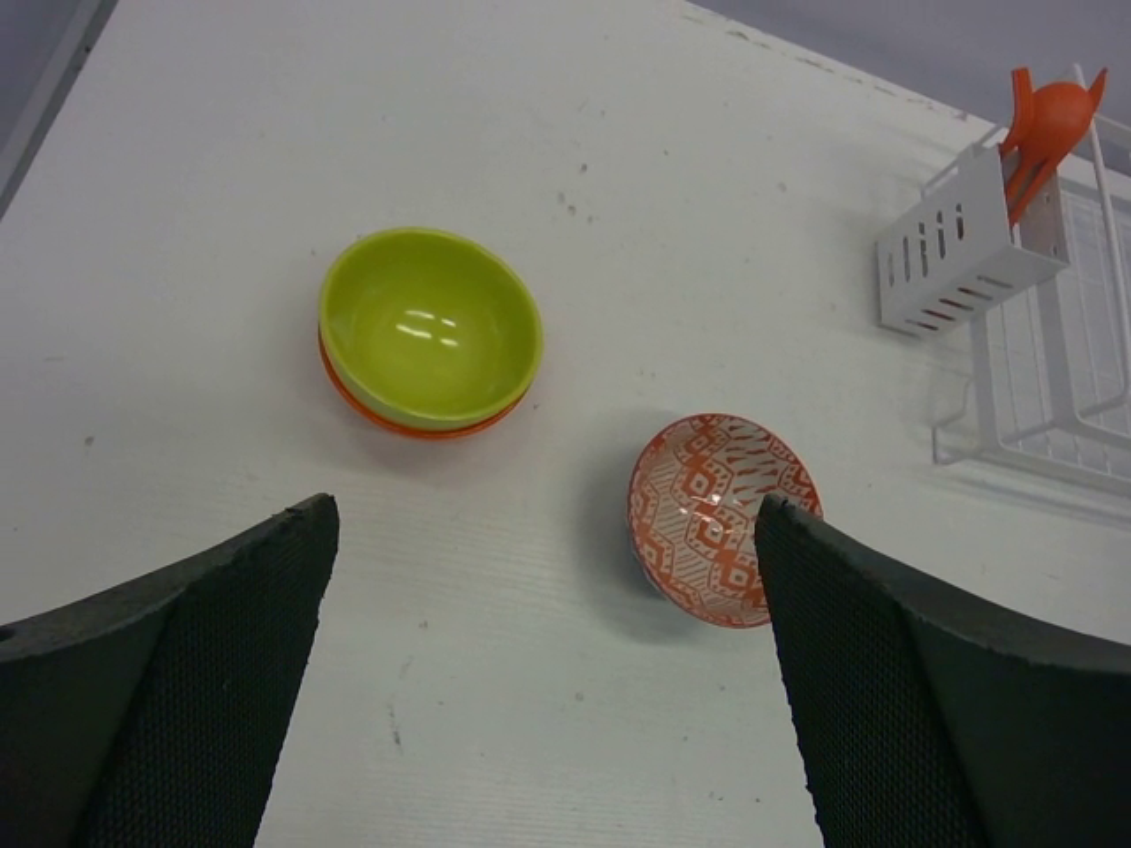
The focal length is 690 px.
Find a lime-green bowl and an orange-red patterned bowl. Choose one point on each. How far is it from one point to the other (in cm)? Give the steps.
Lime-green bowl: pixel (430, 327), depth ≈ 38.1 cm
Orange-red patterned bowl: pixel (704, 476), depth ≈ 41.7 cm
Gap across the image ≈ 17.9 cm
Depth gap = 41.7 - 38.1 = 3.6 cm
Distance = sqrt(gap across the image^2 + depth gap^2) = sqrt(17.9^2 + 3.6^2) = 18.3 cm
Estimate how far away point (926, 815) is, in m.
0.074
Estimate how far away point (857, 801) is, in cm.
9.3
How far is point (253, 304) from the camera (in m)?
0.387
